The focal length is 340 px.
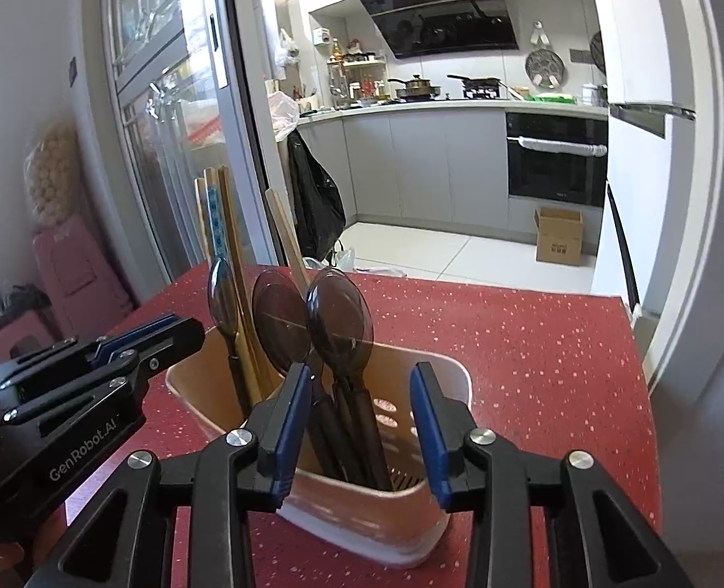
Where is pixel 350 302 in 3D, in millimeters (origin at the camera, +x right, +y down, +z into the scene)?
(-6, 4, 173)

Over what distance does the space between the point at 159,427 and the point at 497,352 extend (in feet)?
1.184

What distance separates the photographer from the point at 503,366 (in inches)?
12.22

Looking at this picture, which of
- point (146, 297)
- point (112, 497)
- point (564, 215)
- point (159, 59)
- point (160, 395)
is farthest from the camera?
point (564, 215)

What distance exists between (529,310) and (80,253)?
1574 mm

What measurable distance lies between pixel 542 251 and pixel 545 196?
0.976 ft

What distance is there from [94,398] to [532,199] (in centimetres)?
186.0

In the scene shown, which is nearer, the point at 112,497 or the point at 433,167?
the point at 112,497

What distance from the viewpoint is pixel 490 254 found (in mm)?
1689

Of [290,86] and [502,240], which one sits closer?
[502,240]

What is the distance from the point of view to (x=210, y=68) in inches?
18.84

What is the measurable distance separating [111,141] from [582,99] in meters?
2.246

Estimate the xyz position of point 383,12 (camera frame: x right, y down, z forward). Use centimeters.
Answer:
(14.5, -178.5, 162.0)

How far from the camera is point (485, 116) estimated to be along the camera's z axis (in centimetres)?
149.0

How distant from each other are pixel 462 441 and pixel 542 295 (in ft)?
1.259

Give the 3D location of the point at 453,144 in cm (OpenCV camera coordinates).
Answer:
(49.3, -80.6, 166.9)

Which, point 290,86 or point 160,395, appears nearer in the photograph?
point 160,395

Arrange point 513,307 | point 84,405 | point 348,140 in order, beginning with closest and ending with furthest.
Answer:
point 84,405
point 513,307
point 348,140

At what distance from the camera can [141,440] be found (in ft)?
0.904

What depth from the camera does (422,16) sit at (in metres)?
1.693

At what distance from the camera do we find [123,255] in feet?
3.628

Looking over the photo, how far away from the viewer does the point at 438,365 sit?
153mm

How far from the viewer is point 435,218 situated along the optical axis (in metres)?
1.985
